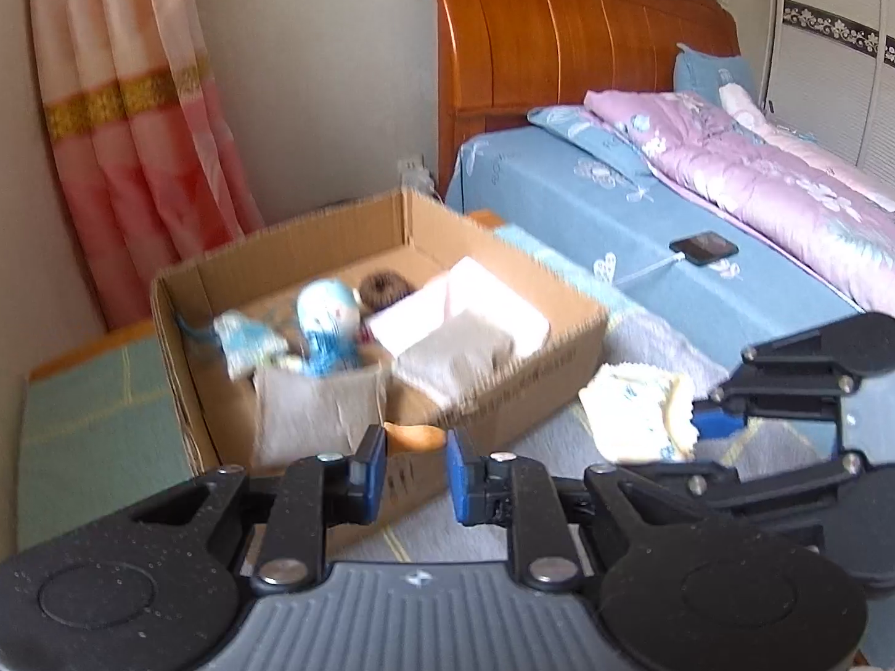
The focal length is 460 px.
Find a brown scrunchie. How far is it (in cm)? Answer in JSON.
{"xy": [380, 290], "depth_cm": 37.4}
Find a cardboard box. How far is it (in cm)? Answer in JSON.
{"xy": [404, 231], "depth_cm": 45.3}
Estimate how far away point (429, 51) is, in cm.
113.4
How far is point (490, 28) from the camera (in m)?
1.008
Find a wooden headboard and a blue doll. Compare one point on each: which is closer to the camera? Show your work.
Wooden headboard: pixel (538, 23), depth: about 106.0 cm
Blue doll: pixel (329, 315), depth: about 31.2 cm
Comparison: 31.2 < 106.0
Closer: blue doll
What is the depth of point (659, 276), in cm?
70.2
